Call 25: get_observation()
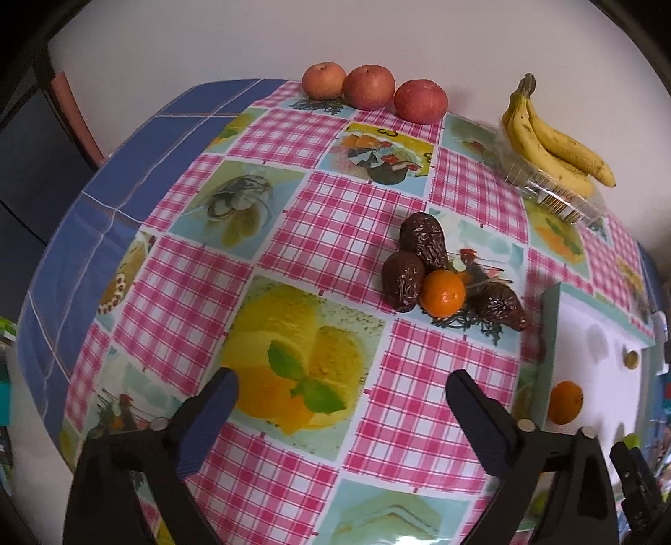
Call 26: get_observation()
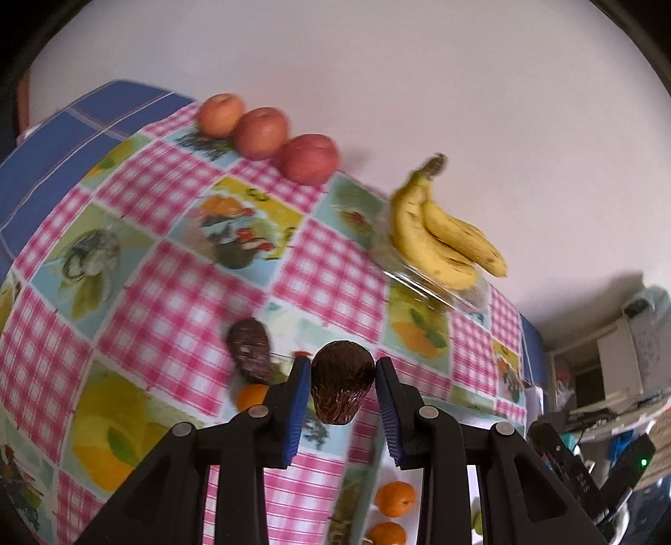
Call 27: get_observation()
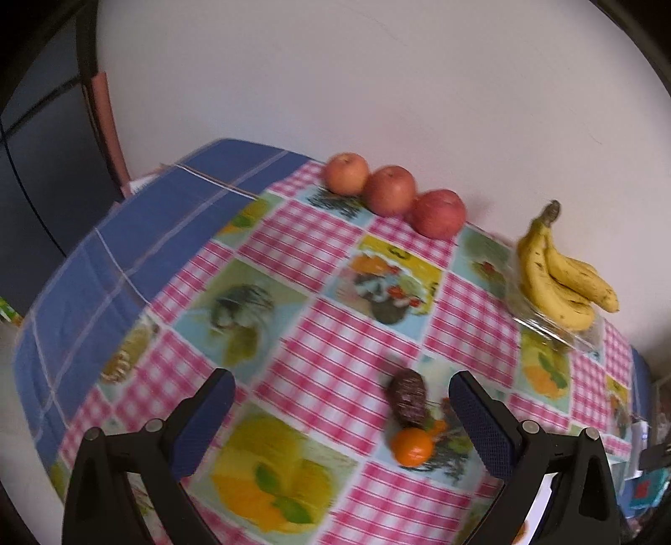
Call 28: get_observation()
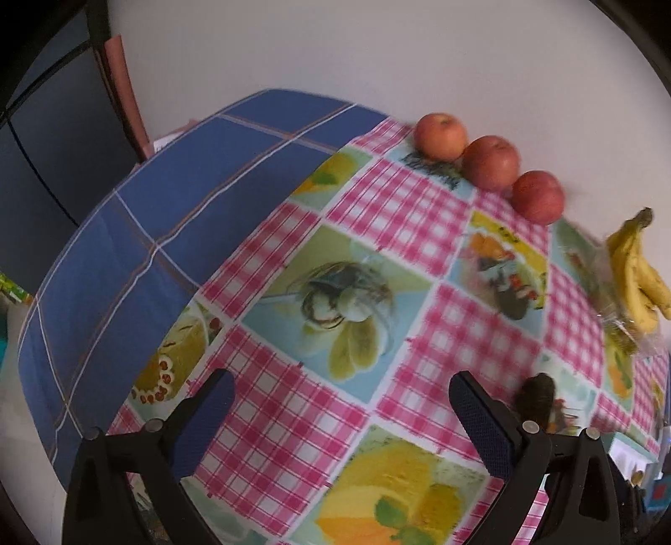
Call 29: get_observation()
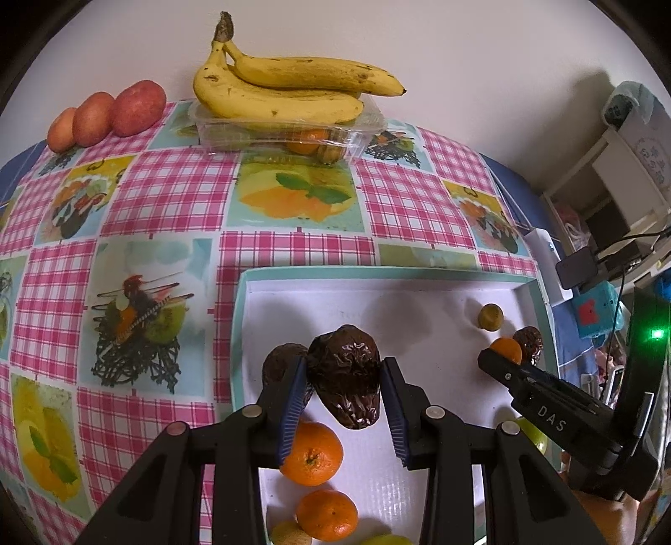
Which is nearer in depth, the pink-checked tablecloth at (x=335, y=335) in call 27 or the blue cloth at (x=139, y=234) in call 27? the pink-checked tablecloth
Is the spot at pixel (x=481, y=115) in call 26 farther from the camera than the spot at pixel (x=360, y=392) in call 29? yes
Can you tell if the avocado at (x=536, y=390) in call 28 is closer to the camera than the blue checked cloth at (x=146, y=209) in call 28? yes
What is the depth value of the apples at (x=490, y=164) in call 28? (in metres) about 0.238 m
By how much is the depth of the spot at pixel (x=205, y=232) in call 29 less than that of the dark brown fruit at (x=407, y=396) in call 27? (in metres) 0.027 m
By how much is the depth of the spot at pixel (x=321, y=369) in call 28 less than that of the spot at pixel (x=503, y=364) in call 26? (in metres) 0.209 m
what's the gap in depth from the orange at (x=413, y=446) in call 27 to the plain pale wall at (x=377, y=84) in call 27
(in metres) about 0.118 m
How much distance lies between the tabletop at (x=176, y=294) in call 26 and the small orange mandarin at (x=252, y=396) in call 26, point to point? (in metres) about 0.113 m
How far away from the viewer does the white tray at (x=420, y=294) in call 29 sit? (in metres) about 0.206 m
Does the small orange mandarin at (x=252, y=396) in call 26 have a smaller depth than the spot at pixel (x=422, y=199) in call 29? yes
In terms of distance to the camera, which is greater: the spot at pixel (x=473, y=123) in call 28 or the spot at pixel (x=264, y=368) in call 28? the spot at pixel (x=473, y=123) in call 28
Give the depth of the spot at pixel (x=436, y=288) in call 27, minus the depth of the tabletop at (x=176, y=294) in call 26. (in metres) 0.103 m
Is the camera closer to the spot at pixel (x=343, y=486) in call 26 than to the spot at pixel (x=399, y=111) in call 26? yes
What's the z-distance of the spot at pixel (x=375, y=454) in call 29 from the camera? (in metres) about 0.151 m
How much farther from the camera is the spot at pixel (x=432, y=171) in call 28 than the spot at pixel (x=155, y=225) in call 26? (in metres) 0.078 m
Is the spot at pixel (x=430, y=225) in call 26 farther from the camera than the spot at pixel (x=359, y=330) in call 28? yes
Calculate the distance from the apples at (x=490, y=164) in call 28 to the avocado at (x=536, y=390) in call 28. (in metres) about 0.248 m
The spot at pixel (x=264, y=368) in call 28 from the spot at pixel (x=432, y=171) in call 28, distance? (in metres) about 0.289 m
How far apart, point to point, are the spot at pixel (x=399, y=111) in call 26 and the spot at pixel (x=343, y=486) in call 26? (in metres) about 0.456 m
